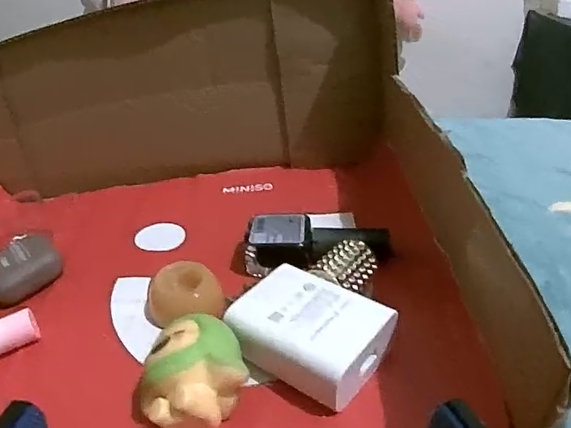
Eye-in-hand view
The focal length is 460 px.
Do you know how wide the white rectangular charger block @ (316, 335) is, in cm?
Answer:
6.3 centimetres or so.
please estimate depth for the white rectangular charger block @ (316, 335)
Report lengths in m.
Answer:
The camera is 0.172 metres from the white rectangular charger block @ (316, 335).
